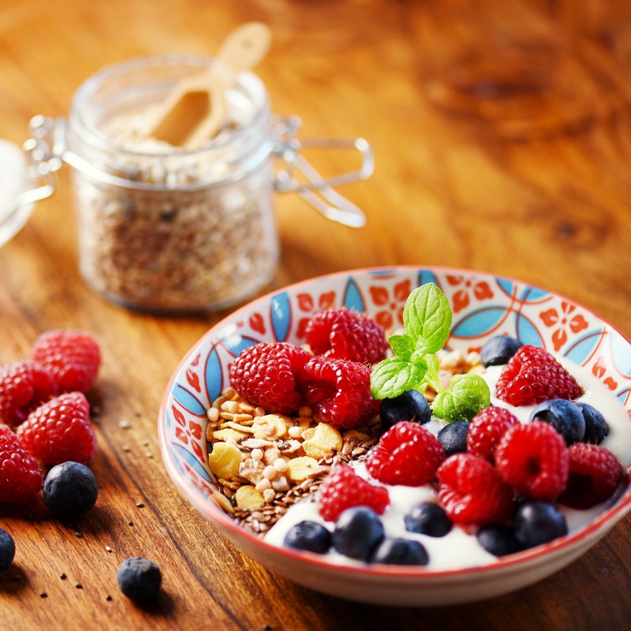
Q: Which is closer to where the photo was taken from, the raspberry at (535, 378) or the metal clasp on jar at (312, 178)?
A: It looks like the raspberry is nearer.
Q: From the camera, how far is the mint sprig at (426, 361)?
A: That's 45.0 centimetres.
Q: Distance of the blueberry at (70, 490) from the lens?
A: Estimated at 44.7 centimetres.
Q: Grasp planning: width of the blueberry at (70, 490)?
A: 1.7 centimetres wide.
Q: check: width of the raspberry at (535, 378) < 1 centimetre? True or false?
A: False.
